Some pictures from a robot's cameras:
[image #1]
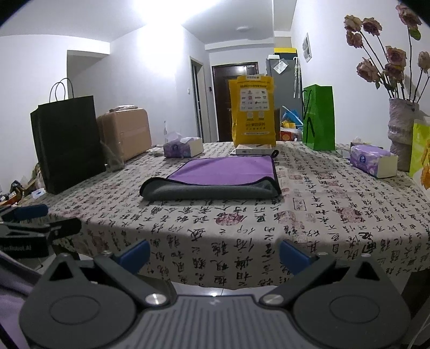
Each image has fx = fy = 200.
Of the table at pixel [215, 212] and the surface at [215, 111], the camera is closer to the table at pixel [215, 212].
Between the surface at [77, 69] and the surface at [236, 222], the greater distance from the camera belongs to the surface at [77, 69].
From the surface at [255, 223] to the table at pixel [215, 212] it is eight centimetres.
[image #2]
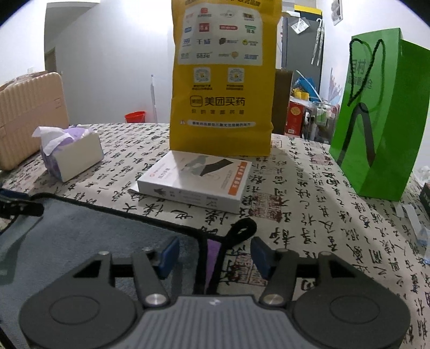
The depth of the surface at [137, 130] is forty-nine centimetres.
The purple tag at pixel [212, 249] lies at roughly seventeen centimetres from the camera.
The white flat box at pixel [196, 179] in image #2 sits twenty-four centimetres from the camera.
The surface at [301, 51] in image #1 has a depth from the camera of two hundred nineteen centimetres.
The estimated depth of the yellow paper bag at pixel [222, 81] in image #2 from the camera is twenty-four centimetres.
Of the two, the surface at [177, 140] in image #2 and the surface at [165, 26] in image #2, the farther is the surface at [165, 26] in image #2.
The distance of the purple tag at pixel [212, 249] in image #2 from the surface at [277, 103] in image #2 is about eighty-nine centimetres.
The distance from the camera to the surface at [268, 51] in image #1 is three hundred seventy-six centimetres.
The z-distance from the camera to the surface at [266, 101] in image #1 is seventy-two centimetres.
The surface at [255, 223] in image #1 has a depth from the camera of thirty centimetres.
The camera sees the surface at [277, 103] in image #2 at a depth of eighty-five centimetres.
